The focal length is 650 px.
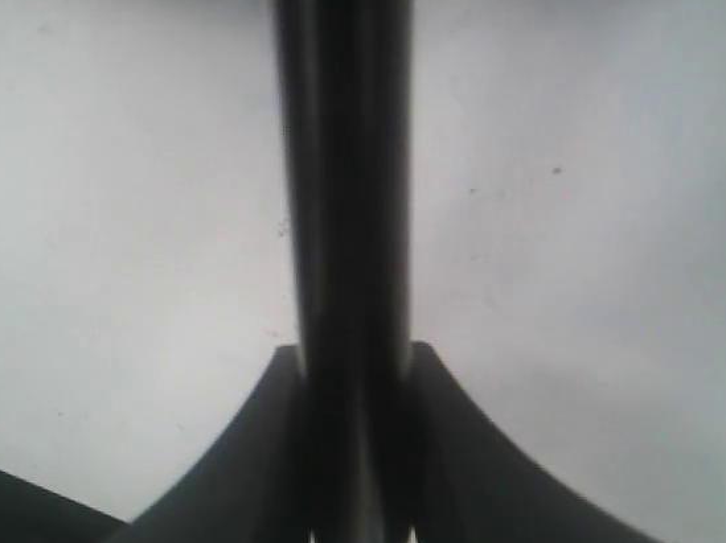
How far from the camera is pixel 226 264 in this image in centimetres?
13.2

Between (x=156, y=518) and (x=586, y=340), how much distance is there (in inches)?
3.54

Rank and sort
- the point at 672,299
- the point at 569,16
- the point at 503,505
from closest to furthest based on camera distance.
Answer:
1. the point at 503,505
2. the point at 569,16
3. the point at 672,299

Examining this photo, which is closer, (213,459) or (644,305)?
(213,459)

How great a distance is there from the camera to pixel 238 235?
12.7 centimetres

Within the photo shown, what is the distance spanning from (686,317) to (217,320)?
0.093 metres

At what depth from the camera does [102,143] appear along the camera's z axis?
12.0 centimetres

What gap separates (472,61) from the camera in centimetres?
10.0

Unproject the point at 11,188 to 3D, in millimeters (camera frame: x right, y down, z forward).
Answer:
(-71, -17, 129)

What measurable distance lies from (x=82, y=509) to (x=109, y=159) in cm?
12.4

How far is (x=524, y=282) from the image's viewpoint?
12.4 cm

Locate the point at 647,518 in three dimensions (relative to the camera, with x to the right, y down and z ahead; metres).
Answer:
(0.066, 0.058, 0.157)

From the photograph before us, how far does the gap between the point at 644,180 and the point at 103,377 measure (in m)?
0.128

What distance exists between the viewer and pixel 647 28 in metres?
0.094

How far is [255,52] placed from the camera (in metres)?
0.105

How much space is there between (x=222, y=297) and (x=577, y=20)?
0.085 meters

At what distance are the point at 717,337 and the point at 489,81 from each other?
0.216 feet

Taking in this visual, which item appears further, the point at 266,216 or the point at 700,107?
the point at 266,216

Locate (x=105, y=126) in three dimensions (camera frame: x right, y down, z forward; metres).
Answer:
(-0.047, -0.027, 0.117)

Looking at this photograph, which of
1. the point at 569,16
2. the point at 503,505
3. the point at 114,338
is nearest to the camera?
the point at 503,505

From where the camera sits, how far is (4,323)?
0.154m

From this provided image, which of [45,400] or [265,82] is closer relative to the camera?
[265,82]

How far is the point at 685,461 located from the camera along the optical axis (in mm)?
144
